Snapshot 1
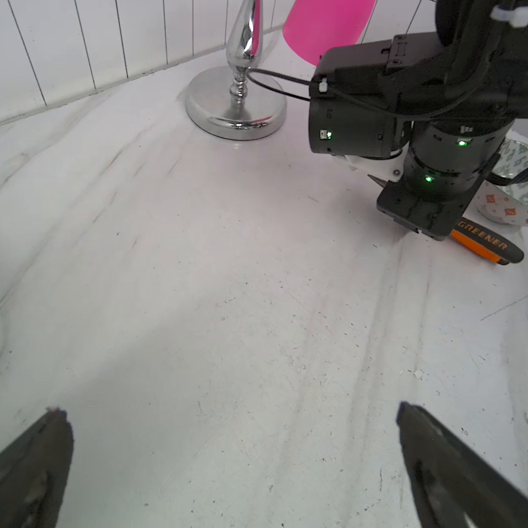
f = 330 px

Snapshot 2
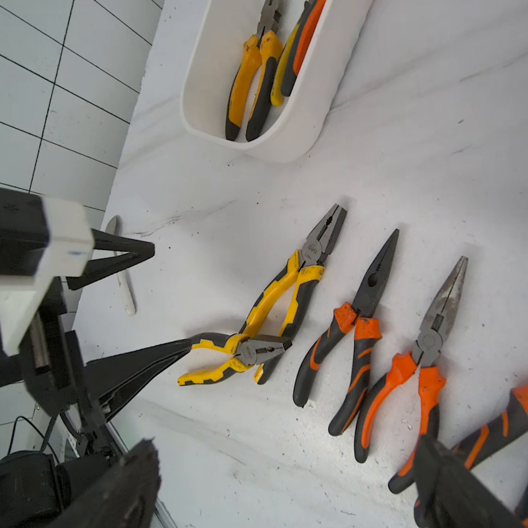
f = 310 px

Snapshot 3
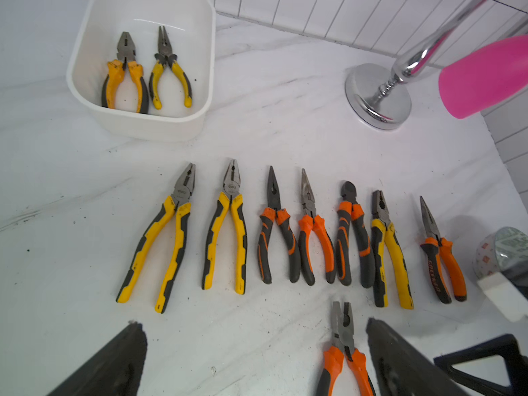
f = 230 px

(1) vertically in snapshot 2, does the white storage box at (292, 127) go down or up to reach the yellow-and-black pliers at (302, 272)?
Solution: down
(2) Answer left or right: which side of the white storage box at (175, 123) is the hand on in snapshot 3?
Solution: right
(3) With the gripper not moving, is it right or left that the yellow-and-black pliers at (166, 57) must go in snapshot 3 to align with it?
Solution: right
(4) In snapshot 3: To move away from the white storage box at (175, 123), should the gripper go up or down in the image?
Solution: down
